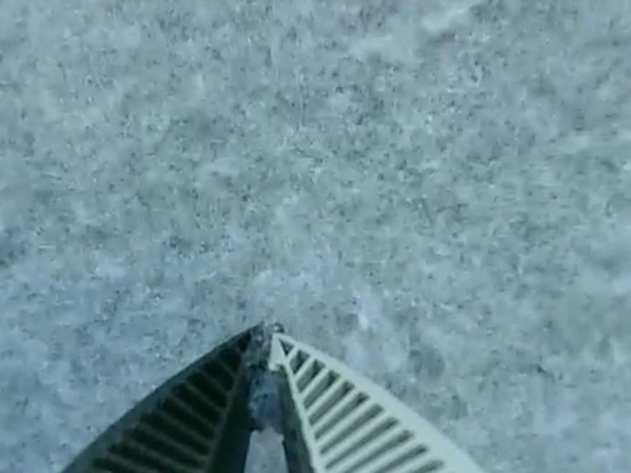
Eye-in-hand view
**Question:** Could you estimate how far the surface at x=355, y=106 is from the camera (centimeters)?
**Answer:** 13.6 centimetres

**Question:** Checking: how far is the surface at x=608, y=213 from my camera right now (centimeters)?
**Answer:** 13.1 centimetres

**Question:** How long would a straight line from the surface at x=179, y=239 to the surface at x=249, y=13 be (centimeters)?
**Answer:** 5.1 centimetres

**Question:** Tell me the distance from the camera to the surface at x=620, y=290. Answer in centimeters.
**Answer:** 13.0 centimetres

**Question:** how far away is the surface at x=33, y=86 from the camera in this shot
Answer in centimeters.
**Answer:** 14.1 centimetres

